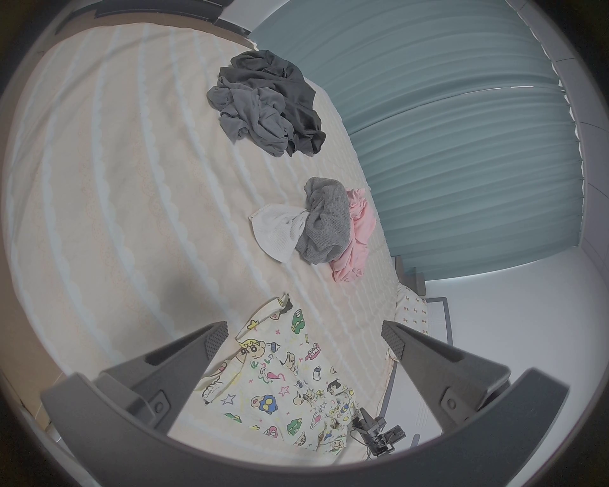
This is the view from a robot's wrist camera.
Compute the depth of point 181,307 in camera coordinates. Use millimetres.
170 millimeters.
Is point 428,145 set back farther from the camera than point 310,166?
Yep.
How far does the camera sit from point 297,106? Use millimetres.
342 millimeters.
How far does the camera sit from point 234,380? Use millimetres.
177 millimeters.
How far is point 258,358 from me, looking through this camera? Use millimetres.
220 millimeters.
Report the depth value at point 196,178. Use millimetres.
211 millimeters.
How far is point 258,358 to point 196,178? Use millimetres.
292 millimeters.
